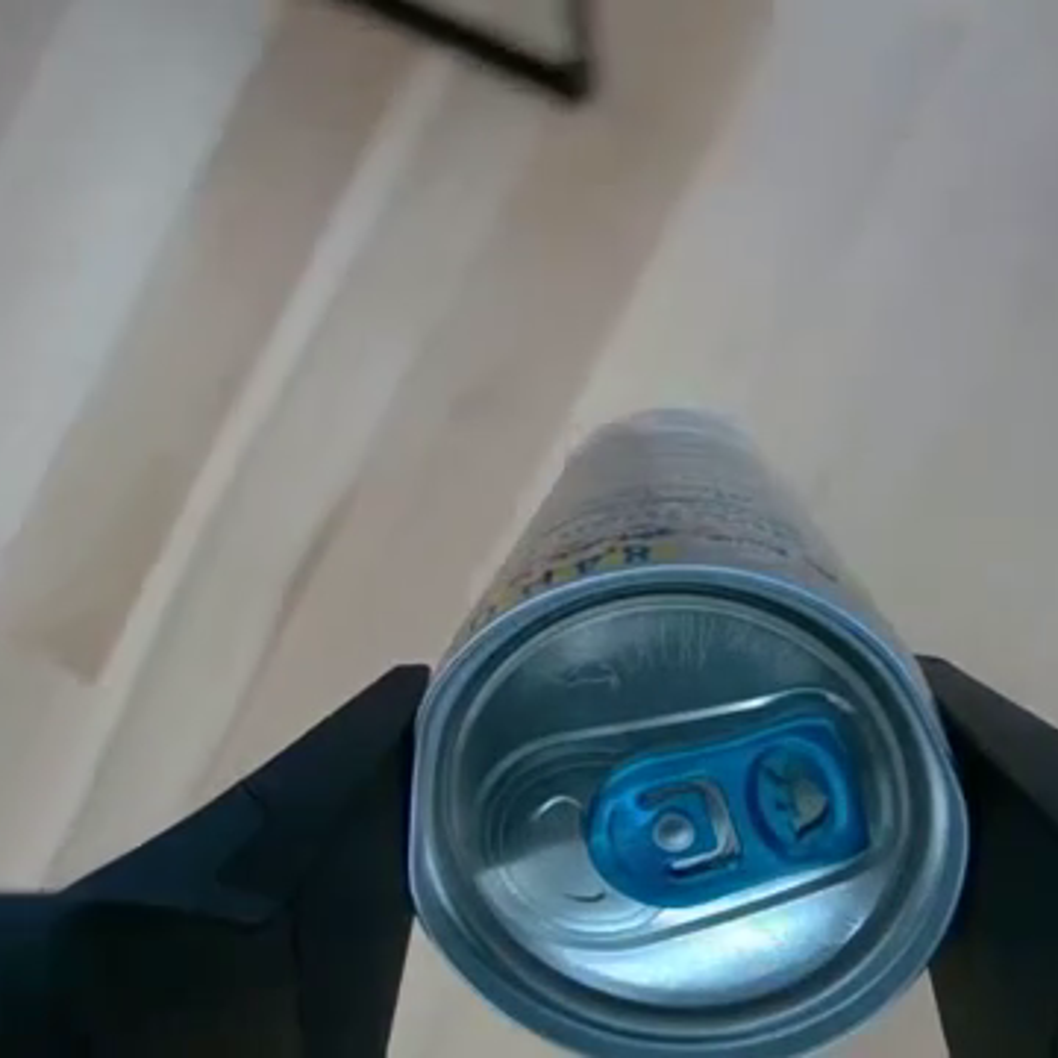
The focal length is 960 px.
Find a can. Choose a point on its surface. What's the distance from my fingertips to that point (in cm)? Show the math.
Where the fingertips would meet: at (614, 706), depth: about 11.0 cm
Can: at (689, 850), depth: about 8.6 cm
Forward = object depth - fingertip depth = 8.6 - 11.0 = -2.4 cm
Right of the fingertips: about 0.5 cm
Down from the fingertips: about 0.9 cm
Total distance = sqrt(forward^2 + right^2 + down^2) = sqrt((-2.4)^2 + 0.5^2 + 0.9^2) = 2.6 cm
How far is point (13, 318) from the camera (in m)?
0.308
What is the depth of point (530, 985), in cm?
8.7
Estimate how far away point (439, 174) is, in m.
0.288
